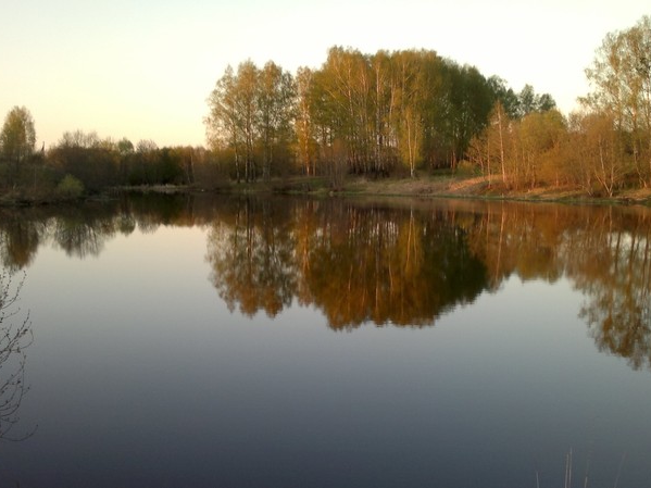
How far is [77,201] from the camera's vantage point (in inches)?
1857

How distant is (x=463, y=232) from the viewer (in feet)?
75.6

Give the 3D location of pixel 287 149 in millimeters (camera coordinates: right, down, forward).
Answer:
(-3382, -8512, 54632)

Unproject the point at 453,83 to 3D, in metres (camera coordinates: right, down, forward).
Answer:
(12.01, -15.07, 55.75)

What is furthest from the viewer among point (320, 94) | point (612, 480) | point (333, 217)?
point (320, 94)

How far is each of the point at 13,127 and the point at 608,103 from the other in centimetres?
5224

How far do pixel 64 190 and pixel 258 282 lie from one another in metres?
35.3

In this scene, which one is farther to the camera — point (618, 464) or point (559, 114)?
point (559, 114)

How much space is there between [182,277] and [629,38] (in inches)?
1328

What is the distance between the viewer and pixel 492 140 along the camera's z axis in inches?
1724

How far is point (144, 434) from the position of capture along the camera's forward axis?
19.7 feet

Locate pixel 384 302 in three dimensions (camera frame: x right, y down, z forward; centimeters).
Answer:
(113, 112, 1147)

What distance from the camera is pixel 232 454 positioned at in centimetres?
550

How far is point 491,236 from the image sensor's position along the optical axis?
845 inches

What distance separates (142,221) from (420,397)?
87.0ft

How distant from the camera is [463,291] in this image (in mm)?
12466

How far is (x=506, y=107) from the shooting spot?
65357mm

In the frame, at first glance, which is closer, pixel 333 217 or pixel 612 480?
pixel 612 480

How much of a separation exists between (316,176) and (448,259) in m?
42.2

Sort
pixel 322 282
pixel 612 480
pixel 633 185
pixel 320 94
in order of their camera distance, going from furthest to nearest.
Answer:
1. pixel 320 94
2. pixel 633 185
3. pixel 322 282
4. pixel 612 480

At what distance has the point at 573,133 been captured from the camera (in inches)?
1519

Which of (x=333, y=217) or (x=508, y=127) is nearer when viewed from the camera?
(x=333, y=217)

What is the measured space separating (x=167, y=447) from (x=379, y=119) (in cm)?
4737
